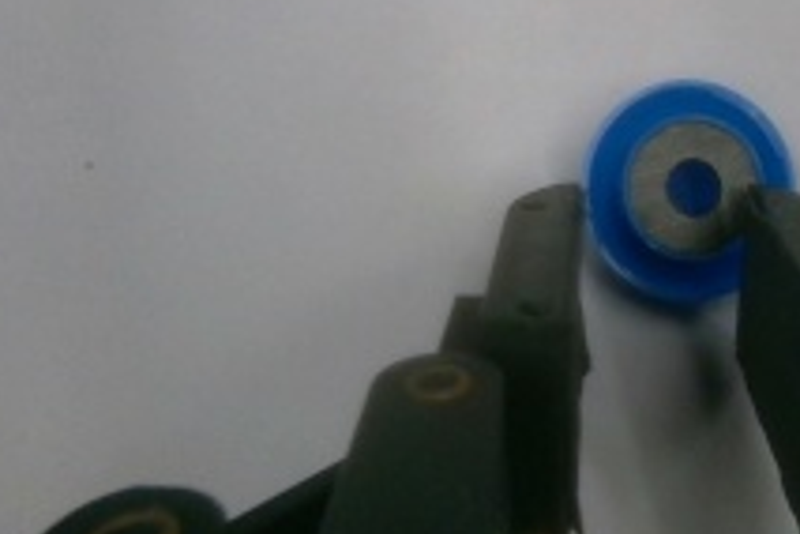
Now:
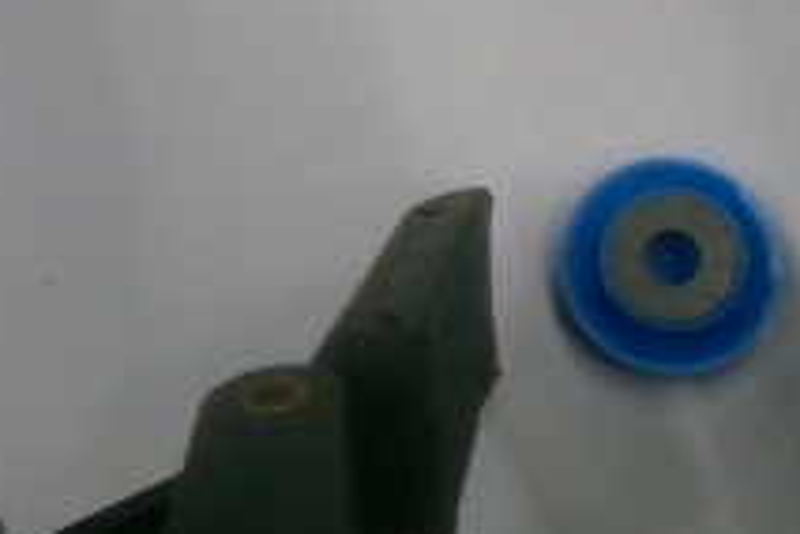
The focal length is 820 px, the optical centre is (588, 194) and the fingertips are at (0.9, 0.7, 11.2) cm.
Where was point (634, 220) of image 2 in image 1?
[657, 150]
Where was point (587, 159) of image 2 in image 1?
[614, 81]
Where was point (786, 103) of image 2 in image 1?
out of view
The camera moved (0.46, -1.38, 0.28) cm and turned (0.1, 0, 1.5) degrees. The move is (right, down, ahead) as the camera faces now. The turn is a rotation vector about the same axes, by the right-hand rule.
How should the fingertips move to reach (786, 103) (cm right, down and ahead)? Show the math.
In image 1: out of view, so can't triangulate
Estimated depth ≈ 12.3 cm
Right of the camera = (x − centre x) × depth ÷ focal length = (786 − 588) × 12.3 ÷ 820 = 3.0 cm
Down from the camera = (y − centre y) × depth ÷ focal length = (103 − 194) × 12.3 ÷ 820 = -1.4 cm
Offset = (right, down, depth) − fingertips = (3.0, -1.4, 12.3) − (0.9, 0.7, 11.2) = (2.1, -2.1, 1.1) cm
If I closed now, would that point be between the fingertips? no
